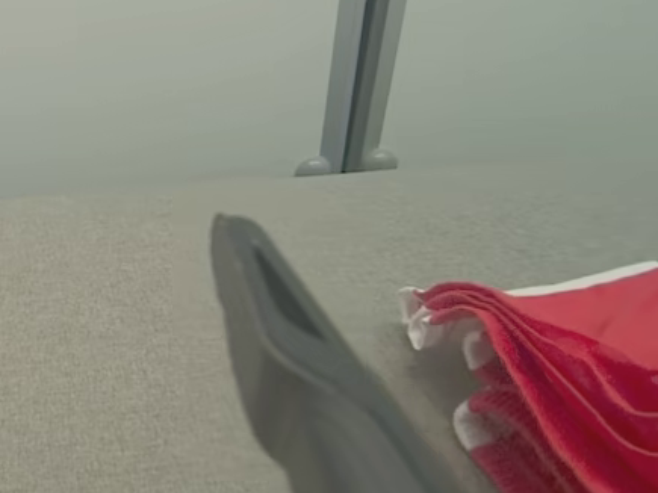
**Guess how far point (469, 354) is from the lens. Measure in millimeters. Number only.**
337

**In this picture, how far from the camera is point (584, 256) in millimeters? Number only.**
467

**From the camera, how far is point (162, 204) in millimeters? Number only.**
478

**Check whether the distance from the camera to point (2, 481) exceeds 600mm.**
No

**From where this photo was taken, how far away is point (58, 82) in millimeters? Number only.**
695

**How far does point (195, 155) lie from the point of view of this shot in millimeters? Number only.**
801

